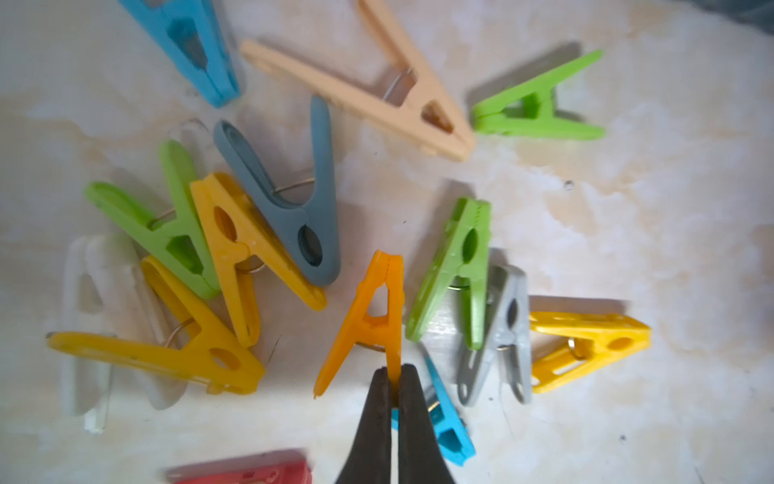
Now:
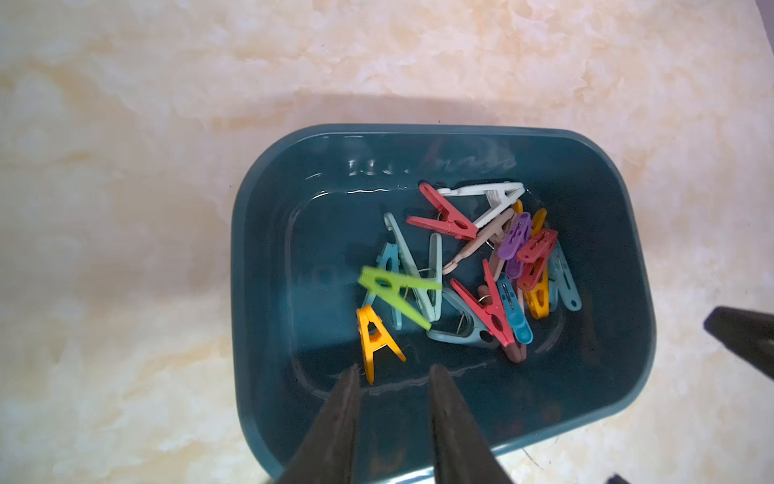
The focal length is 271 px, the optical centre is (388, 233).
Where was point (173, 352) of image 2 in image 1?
out of view
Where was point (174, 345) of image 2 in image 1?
out of view
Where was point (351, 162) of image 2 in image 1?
out of view
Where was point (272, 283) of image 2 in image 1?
out of view
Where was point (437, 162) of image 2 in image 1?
out of view
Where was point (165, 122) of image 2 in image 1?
out of view
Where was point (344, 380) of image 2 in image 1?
on the gripper
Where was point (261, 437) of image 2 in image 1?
out of view
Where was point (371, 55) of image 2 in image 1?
out of view
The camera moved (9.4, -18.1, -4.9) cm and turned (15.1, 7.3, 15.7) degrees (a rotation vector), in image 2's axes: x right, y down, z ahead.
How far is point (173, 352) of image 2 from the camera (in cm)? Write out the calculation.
In image 1: out of view, so can't triangulate
Depth ~ 16.2 cm
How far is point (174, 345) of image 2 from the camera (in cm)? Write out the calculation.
In image 1: out of view, so can't triangulate
Depth ~ 16.3 cm
